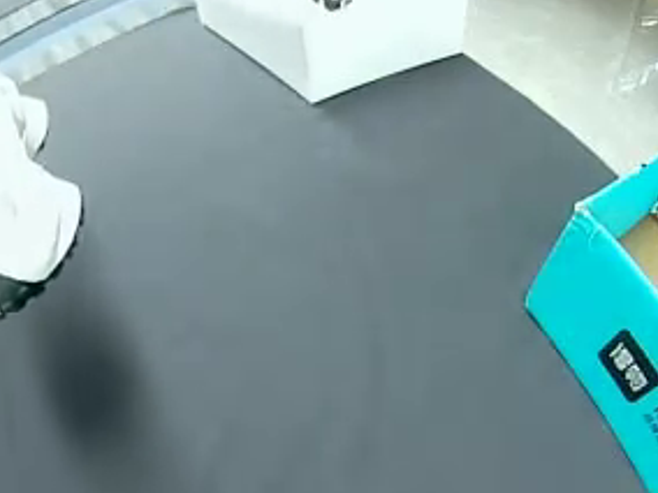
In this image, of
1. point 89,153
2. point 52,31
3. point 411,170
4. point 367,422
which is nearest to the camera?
point 367,422

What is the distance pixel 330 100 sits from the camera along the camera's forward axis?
68.8cm

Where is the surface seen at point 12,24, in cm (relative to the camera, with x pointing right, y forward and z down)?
(-82.1, 106.4, -69.4)

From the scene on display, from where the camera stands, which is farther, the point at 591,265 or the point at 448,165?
the point at 448,165

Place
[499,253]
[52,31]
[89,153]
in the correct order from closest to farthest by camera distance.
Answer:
[499,253] → [89,153] → [52,31]

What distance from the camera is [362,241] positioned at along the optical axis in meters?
0.53

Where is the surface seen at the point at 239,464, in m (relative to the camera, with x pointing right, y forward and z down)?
(-0.075, 0.387, 0.189)

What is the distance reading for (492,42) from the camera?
2352 mm

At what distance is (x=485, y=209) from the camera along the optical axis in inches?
22.24

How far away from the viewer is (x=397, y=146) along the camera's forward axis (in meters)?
0.63

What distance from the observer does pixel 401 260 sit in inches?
20.38

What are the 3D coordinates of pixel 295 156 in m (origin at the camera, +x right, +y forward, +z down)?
(-0.040, 0.616, -0.116)

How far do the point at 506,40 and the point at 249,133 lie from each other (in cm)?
228.0

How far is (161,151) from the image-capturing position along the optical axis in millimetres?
635

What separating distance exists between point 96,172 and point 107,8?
0.80m

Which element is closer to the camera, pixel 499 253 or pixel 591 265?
pixel 591 265

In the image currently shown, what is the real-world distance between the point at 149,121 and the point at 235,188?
21.4 cm

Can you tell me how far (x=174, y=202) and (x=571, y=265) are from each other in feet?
1.45

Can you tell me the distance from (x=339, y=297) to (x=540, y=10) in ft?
10.09

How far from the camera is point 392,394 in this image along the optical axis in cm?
42.8

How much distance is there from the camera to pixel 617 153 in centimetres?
188.1

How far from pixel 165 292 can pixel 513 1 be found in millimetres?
3137

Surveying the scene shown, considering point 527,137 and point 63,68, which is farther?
point 63,68
